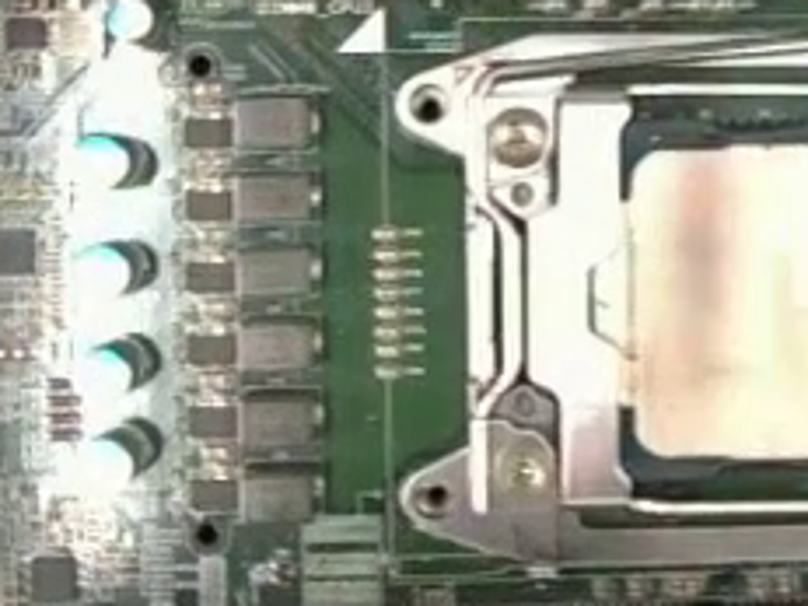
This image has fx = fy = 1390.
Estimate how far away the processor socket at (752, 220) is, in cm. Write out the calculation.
True span ≈ 7.5 cm
Edge pixels: (751, 38), (756, 559)
Span in the image = √((756 − 751)² + (559 − 38)²) = 521 px
Distance = focal length × true span ÷ span in the image = 1390 × 7.5 ÷ 521 = 20.0 cm
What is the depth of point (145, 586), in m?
0.198
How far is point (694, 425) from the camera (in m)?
0.195
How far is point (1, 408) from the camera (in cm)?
19.6
